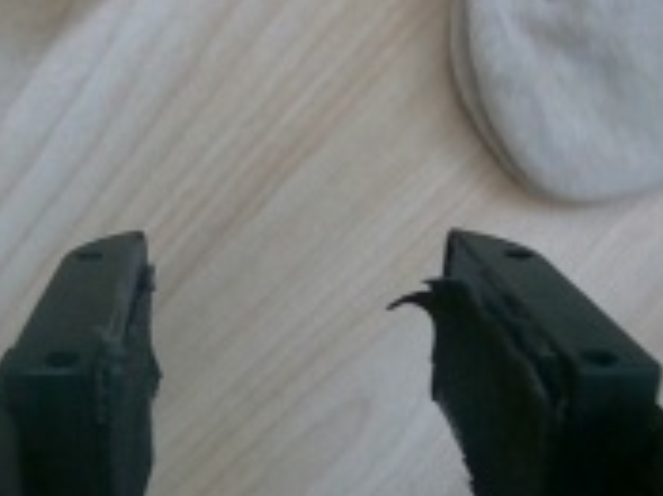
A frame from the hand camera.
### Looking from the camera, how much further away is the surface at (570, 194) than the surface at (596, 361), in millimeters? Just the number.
123

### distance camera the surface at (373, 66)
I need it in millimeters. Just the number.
203

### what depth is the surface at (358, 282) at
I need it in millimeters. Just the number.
193

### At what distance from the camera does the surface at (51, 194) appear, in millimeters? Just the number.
182

